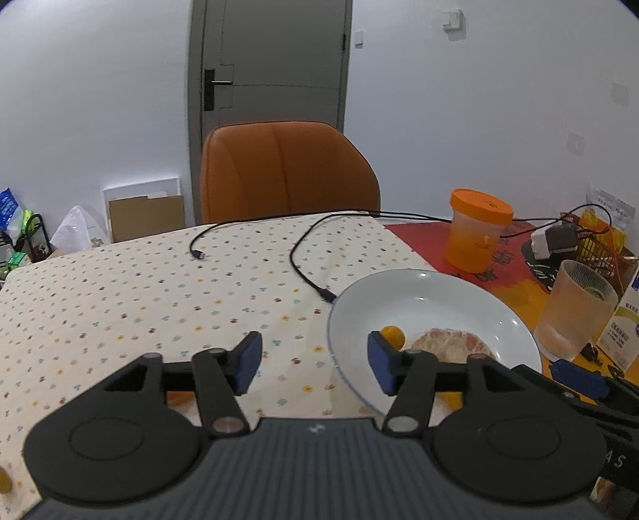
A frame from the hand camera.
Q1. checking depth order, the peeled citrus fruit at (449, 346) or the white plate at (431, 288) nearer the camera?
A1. the peeled citrus fruit

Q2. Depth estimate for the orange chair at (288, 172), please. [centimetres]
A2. 69 centimeters

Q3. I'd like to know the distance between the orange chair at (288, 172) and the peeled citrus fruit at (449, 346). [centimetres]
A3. 56 centimeters

